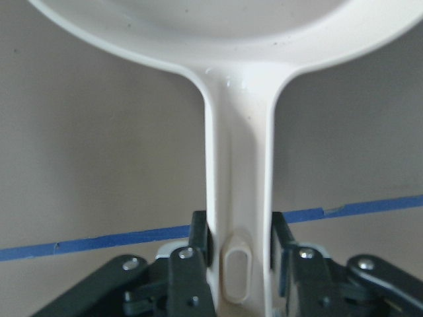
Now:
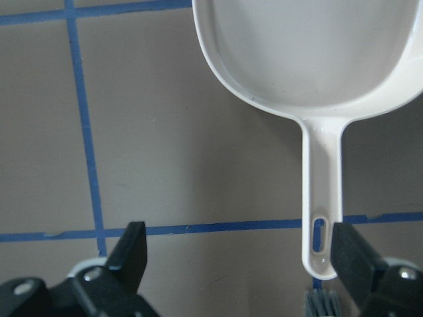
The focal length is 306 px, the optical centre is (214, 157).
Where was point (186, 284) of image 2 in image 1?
out of view
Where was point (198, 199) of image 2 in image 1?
[67, 204]
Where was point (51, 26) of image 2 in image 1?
out of view
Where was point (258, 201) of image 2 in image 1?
[163, 199]
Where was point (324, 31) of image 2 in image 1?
out of view
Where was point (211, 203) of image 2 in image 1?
[89, 207]
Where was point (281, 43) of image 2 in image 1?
out of view
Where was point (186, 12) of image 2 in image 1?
out of view
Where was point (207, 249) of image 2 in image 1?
[92, 275]
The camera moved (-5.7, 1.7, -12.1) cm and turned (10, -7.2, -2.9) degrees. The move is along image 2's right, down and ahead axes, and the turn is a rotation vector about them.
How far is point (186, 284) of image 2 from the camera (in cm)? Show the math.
Same point in image 1: out of view, so can't triangulate
Depth ≈ 33.2 cm
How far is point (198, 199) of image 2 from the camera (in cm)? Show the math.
Same point in image 1: (67, 204)
Lens distortion: small
Without the rotation = (67, 204) rotated by (-10, 7.2, 2.9) degrees = (104, 250)
Shift in x = 104 - 198 = -94 px
Pixels from centre = 104 - 214 = -110 px
Depth = (focal length × move right - pixels from centre × move ahead) / shift = (306 × (-5.7) - (-110) × (-12.1)) / (-94) = (-1744.2 - 1331) / (-94) = -3075.2 / (-94) = 32.7 cm
